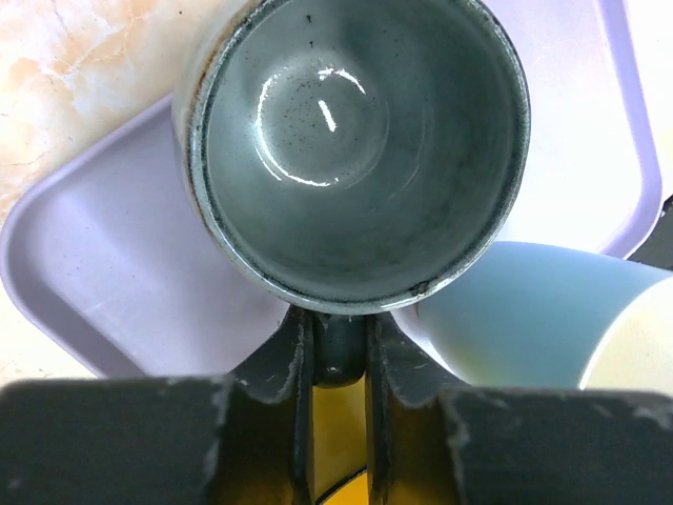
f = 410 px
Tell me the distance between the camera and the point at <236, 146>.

11.1 centimeters

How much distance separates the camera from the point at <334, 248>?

11.7 centimeters

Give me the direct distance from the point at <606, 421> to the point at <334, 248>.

8.9 centimeters

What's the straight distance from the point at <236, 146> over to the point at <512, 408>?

9.8 centimeters

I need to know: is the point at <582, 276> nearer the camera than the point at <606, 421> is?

no

